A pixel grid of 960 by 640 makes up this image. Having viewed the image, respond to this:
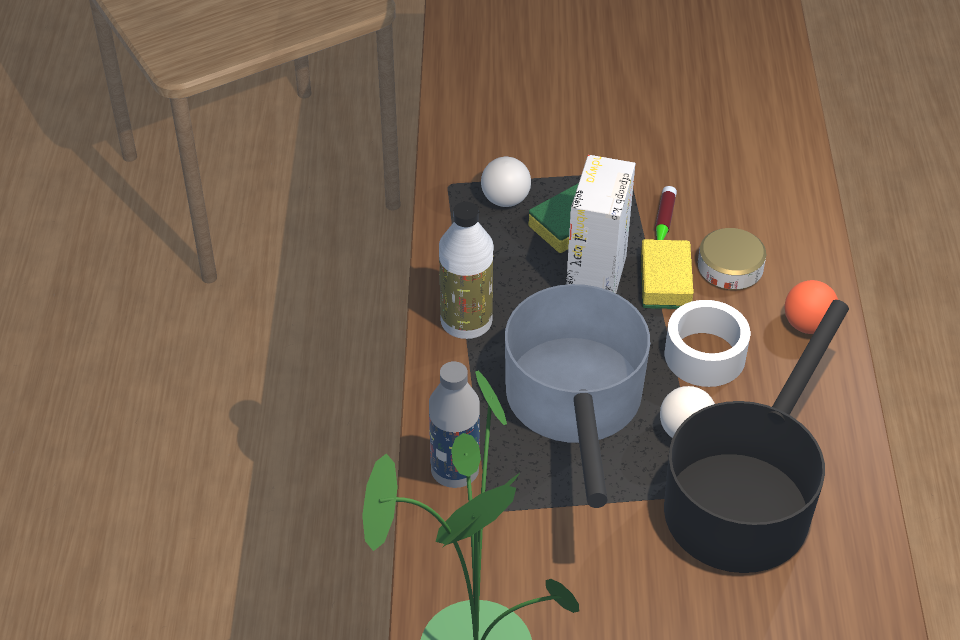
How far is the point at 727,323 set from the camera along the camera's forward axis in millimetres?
2007

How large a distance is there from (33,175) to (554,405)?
1641 mm

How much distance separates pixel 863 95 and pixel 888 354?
0.705 meters

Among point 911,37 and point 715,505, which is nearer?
point 715,505

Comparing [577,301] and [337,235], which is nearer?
[577,301]

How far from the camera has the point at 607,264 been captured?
200.4 centimetres

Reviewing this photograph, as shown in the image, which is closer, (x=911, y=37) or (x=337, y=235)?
(x=337, y=235)

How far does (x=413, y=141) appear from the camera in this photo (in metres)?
3.227

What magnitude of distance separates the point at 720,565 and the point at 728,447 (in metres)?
0.159

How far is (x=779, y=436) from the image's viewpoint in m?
1.854

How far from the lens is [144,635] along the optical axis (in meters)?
2.468

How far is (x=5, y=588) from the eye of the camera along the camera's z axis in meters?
2.523

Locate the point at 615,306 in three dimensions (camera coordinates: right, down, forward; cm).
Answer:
(16.3, -1.6, 196.2)

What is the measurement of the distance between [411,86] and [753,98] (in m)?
1.142

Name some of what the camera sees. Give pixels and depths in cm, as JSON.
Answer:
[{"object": "pot", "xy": [577, 357], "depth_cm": 200.4}, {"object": "ball", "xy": [808, 305], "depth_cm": 199.1}]

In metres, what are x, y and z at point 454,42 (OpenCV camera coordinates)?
(-0.038, -0.413, 2.428)

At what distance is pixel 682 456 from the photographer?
6.115 feet

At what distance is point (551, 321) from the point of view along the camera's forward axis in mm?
1998
